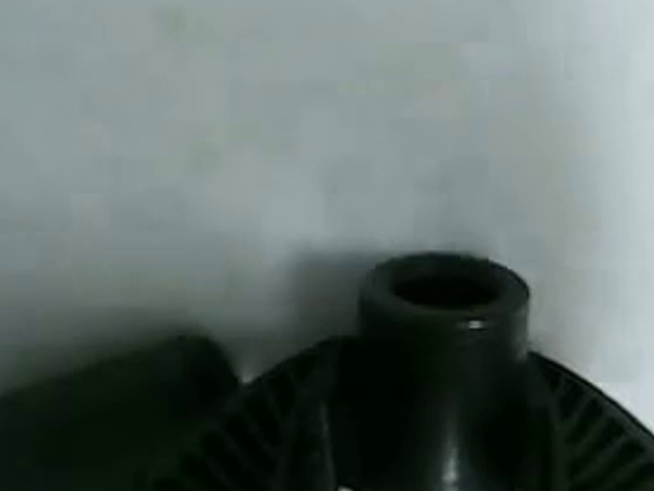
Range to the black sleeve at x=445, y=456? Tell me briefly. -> It's 4.3 inches away.
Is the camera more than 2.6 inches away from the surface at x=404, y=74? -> Yes
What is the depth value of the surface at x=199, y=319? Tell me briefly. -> 4.7 inches from the camera.
